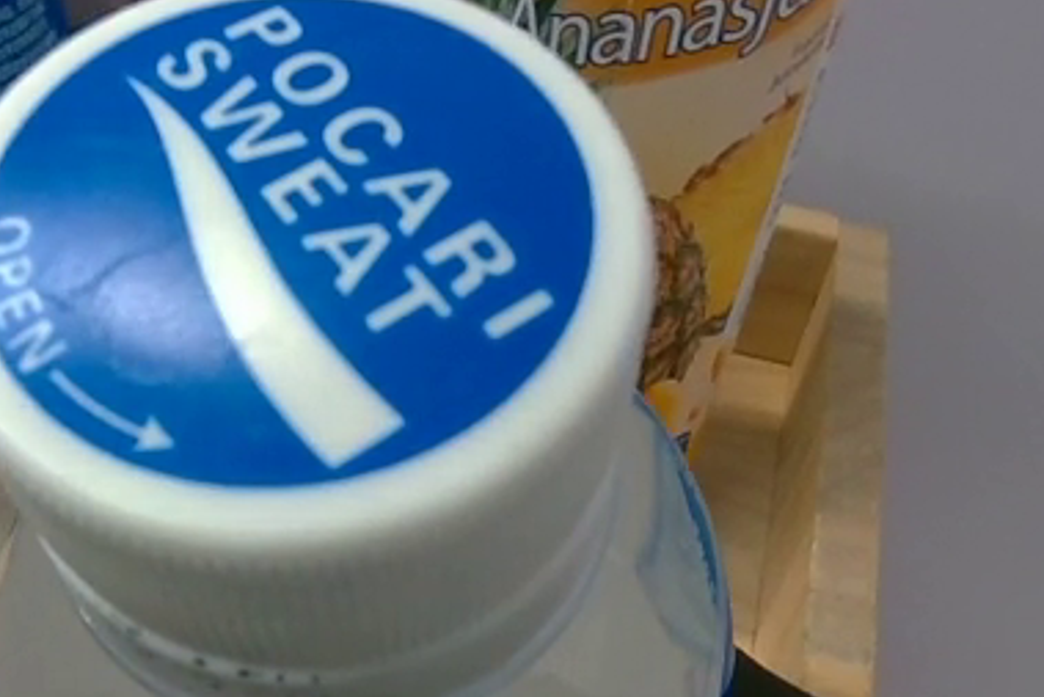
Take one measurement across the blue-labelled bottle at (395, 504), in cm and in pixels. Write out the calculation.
Physical span: about 6.1 cm
Endpoints: (1, 579), (675, 451)
Span in the image = sqrt((675 - 1)^2 + (579 - 451)^2) = 686 px
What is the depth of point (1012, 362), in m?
0.44
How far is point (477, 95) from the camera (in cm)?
6.7
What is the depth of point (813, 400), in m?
0.30
